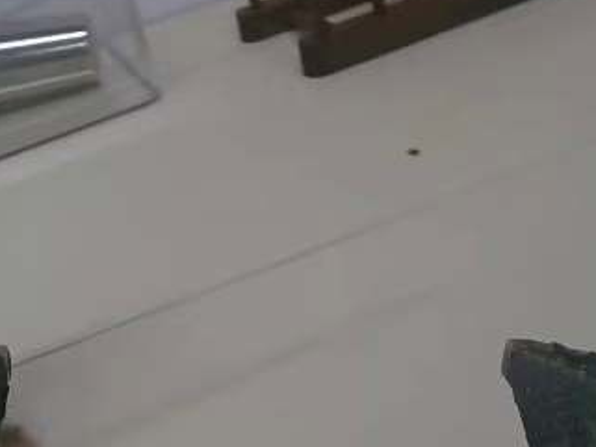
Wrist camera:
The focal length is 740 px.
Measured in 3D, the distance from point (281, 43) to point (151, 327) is 28.2 cm.
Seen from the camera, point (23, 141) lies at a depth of 42.7 cm.
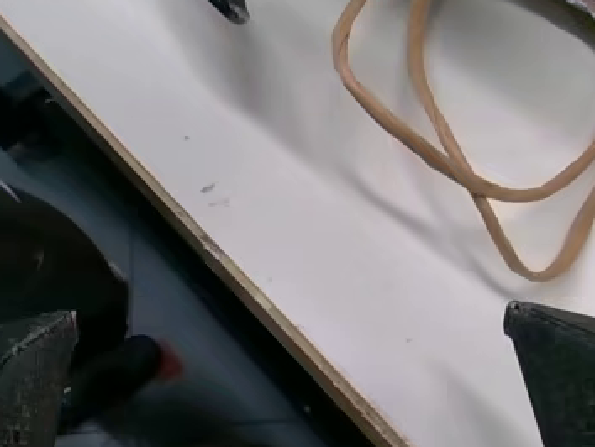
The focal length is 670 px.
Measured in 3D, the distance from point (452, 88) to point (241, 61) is 6.5 cm.
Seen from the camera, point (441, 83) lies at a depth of 20.4 cm.
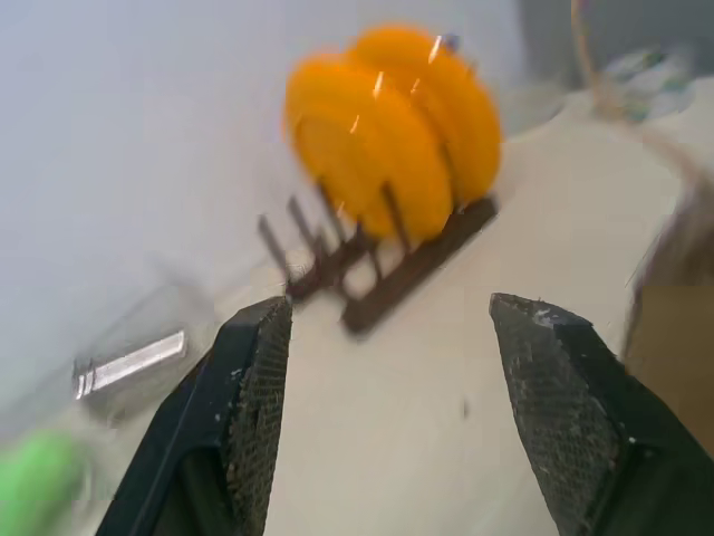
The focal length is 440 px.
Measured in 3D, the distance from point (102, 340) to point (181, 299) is 8.8 cm.
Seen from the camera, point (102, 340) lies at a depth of 45.7 cm.
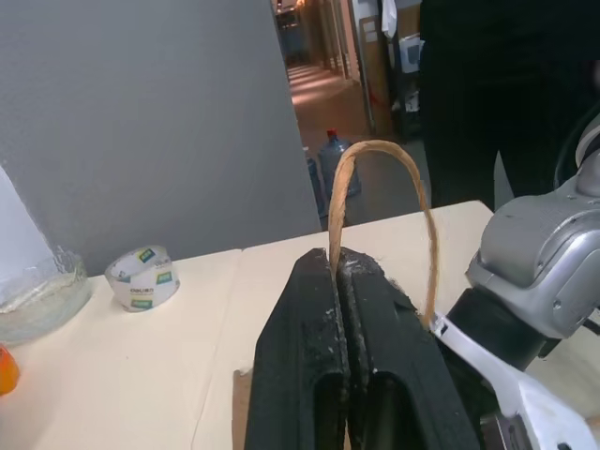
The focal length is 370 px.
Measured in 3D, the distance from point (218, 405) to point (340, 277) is 32.5 cm.
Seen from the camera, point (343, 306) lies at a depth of 7.1 cm.
